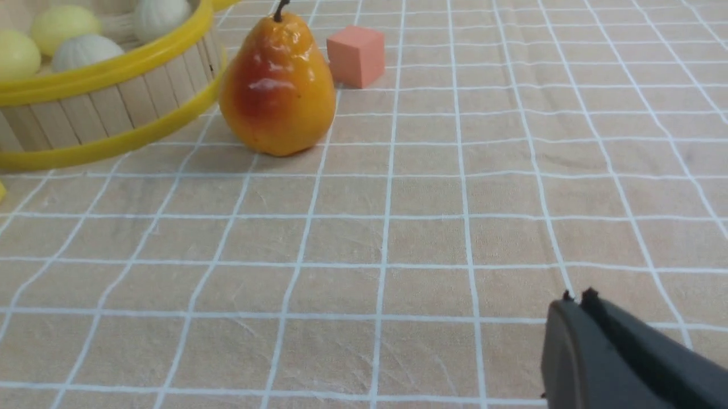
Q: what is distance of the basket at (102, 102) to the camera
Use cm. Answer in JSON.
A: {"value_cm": 35.3}
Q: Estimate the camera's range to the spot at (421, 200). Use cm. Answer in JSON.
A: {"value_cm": 31.9}
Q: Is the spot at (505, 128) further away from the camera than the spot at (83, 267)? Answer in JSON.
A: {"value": true}
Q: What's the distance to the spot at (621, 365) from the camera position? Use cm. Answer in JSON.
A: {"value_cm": 8.7}
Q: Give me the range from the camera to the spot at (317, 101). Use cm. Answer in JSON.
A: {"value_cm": 33.6}
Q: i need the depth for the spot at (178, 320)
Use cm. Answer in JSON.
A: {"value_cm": 26.6}
